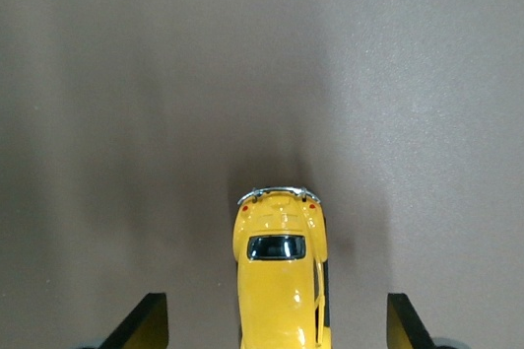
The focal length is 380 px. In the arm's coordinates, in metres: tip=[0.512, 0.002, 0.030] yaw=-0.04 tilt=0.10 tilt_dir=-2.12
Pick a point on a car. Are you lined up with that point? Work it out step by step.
Car: at (281, 295)
Spot straight below the gripper: (278, 297)
Offset right in the image ≈ 0.001 m
Offset up in the image ≈ 0.001 m
Image right, in the arm's axes = (cos(yaw), sin(yaw)) = (cos(-0.04), sin(-0.04)) = (0.999, -0.040)
Image up, in the arm's axes = (-sin(yaw), cos(yaw)) = (0.040, 0.999)
Move = offset right · image right + offset up · image up = 0.001 · (0.999, -0.040) + 0.001 · (0.040, 0.999) = (0.001, 0.001) m
Goal = tip + move = (0.512, 0.002) + (0.001, 0.001) = (0.513, 0.003) m
Distance to move = √(0.001² + 0.001²) = 0.001 m
Lined up (within 0.02 m)? 0.001 < 0.02, so yes
